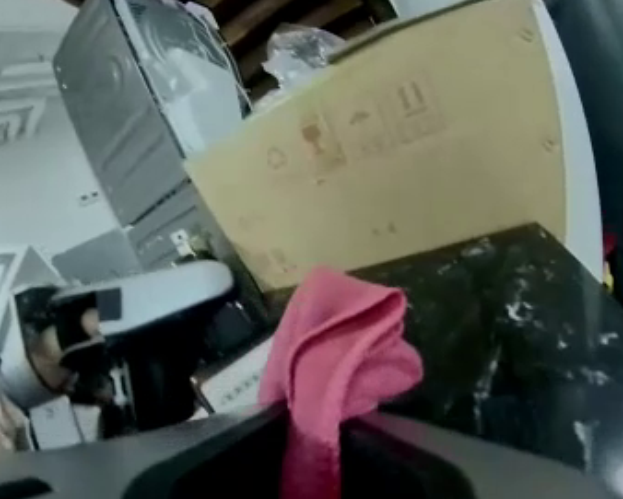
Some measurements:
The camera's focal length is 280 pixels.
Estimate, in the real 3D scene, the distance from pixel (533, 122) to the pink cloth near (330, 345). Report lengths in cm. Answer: Approx. 33.6 cm.
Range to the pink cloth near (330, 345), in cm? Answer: Approx. 10.1 cm.
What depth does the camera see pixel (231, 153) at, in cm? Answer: Approx. 38.6 cm.
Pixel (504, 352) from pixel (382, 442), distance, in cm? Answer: Approx. 14.2 cm.
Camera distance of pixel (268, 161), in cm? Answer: Approx. 37.2 cm.
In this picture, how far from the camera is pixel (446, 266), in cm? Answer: Approx. 30.2 cm.
